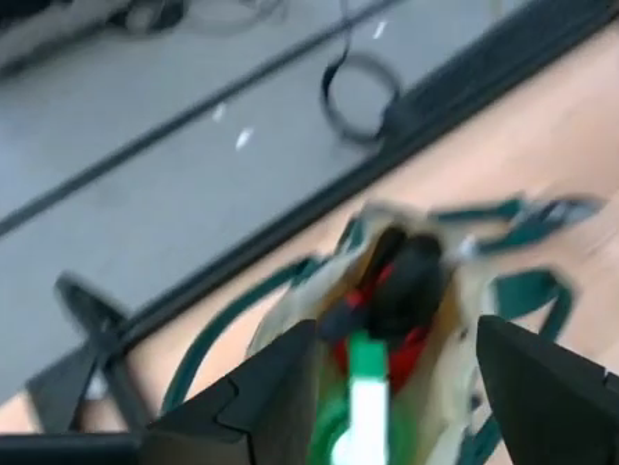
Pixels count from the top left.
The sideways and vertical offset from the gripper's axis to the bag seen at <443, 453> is 0.035 m right and 0.115 m down.
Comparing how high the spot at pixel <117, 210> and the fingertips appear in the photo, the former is higher.
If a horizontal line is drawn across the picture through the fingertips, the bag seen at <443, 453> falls below it.
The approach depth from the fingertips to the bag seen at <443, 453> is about 0.081 m.
